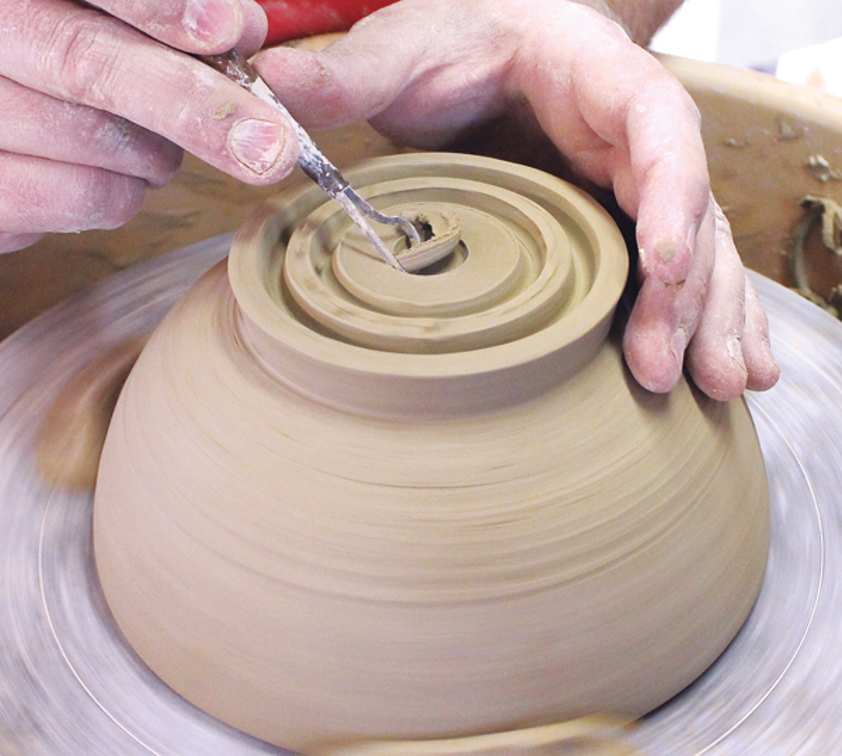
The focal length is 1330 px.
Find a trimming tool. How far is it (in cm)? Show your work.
Position in the image: (316, 157)
Endpoints: (223, 54), (403, 270)
Span in pixels = sqrt((403 - 223)^2 + (270 - 54)^2) = 281 px
Physical span: about 6.5 cm
Distance = focal length * physical span / span in pixels = 1330 * 6.5 / 281 = 30.8 cm
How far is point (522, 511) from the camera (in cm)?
27.2
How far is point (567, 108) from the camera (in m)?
0.381
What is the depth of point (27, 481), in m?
0.352
